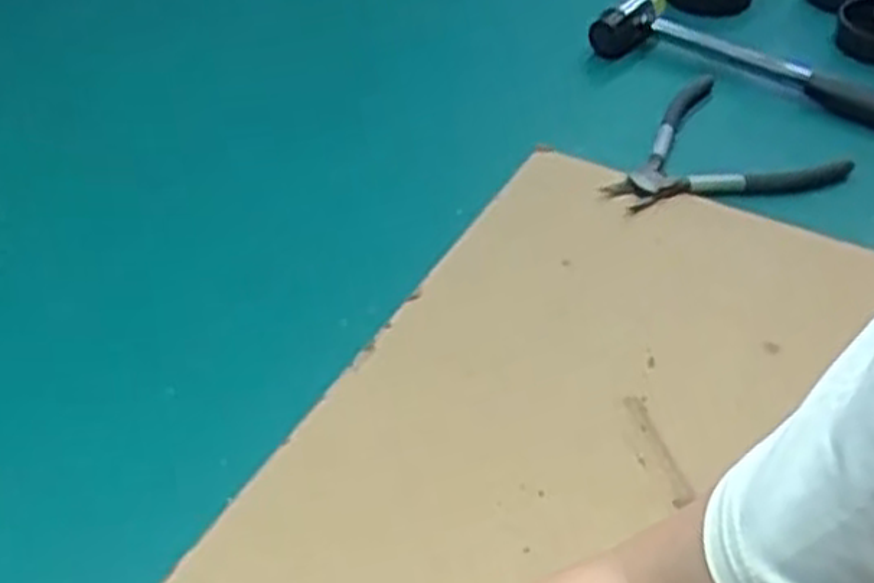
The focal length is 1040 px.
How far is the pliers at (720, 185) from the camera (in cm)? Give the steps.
Edge pixels: (617, 182), (845, 180)
Real size parallel to the image plane ≈ 14.1 cm
Apparent size = √((845 − 617)² + (182 − 180)²) = 228 px
Depth = focal length × real size ÷ apparent size = 1040 × 14.1 ÷ 228 = 64.3 cm
